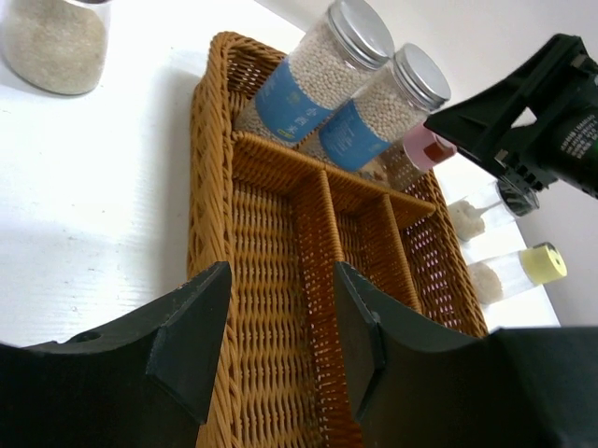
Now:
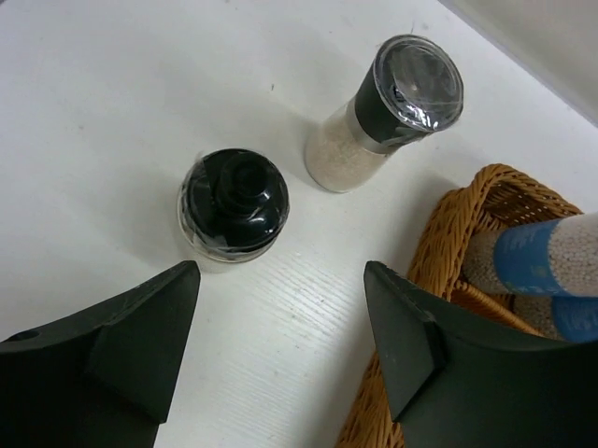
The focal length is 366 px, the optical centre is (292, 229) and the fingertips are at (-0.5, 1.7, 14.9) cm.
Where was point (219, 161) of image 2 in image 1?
out of view
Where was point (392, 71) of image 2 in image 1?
out of view
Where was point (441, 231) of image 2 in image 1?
[203, 108]
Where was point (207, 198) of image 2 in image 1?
out of view
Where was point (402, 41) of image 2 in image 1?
out of view
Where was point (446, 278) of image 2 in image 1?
[220, 132]
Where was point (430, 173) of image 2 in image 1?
[174, 70]
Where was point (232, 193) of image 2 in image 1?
out of view
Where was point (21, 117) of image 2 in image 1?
out of view
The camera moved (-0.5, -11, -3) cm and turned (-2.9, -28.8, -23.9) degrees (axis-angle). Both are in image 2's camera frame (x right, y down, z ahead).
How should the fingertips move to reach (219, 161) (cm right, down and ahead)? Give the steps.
Same point in image 1: out of view, so can't triangulate
Depth by eye ~ 18.3 cm
Right of the camera = (x - centre x) * depth / focal length = (219 - 292) * 18.3 / 366 = -3.7 cm
Down from the camera = (y - centre y) * depth / focal length = (161 - 229) * 18.3 / 366 = -3.4 cm
Offset = (right, down, depth) - fingertips = (-3.7, -3.4, 18.3) - (-0.5, 1.7, 14.9) = (-3.2, -5.1, 3.4) cm
Between the fingers? no
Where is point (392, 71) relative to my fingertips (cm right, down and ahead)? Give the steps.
Same point in image 1: out of view, so can't triangulate
Depth by eye ~ 20.7 cm
Right of the camera ~ 5.8 cm
Down from the camera ~ -9.0 cm
Offset = (right, down, depth) - fingertips = (5.8, -9.0, 20.7) - (-0.5, 1.7, 14.9) = (6.3, -10.7, 5.8) cm
Between the fingers? no
